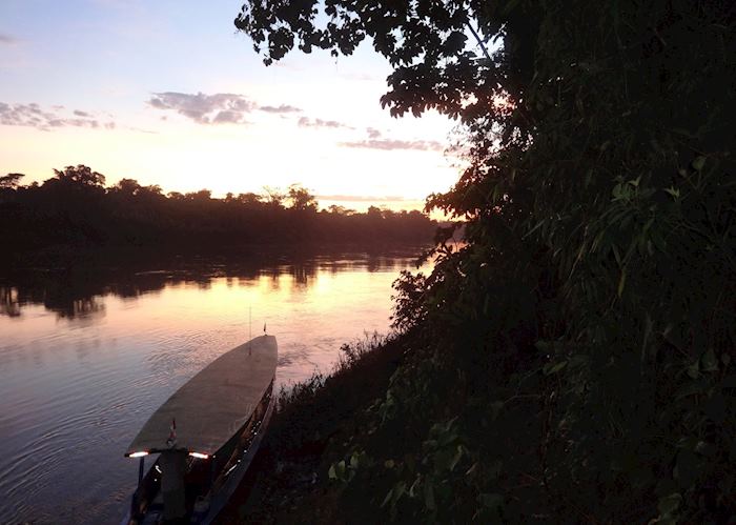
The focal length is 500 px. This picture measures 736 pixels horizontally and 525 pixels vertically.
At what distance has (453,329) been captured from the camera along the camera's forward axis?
359 centimetres

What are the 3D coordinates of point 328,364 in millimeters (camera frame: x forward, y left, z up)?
(25172, 1970, -5095)

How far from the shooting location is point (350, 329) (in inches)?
1316

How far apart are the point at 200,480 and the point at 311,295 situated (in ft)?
117

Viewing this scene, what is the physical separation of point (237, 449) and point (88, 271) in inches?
2259

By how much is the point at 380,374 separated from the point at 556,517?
49.9 ft

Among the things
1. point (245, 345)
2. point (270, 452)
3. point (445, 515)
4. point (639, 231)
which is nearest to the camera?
point (639, 231)

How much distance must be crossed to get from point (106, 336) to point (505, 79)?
30.9 m

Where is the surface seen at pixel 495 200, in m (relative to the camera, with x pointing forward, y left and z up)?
(3.33, -0.84, 0.41)

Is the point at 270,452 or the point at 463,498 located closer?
the point at 463,498

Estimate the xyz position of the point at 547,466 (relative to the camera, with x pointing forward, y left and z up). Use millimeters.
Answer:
(2711, -964, -1097)

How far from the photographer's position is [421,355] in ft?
14.0

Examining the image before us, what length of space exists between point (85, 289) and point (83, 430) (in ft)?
113

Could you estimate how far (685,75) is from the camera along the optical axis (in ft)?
7.27

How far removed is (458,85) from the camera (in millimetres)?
7730

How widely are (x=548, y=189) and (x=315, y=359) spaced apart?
24.3m

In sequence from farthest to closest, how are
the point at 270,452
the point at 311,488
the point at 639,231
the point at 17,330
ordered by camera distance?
the point at 17,330 > the point at 270,452 > the point at 311,488 > the point at 639,231

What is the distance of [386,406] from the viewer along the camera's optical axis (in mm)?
3449

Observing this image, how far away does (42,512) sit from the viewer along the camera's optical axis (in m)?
12.5

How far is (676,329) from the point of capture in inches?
81.4

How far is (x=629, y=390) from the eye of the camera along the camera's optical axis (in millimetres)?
2246

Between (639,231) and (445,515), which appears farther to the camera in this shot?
(445,515)
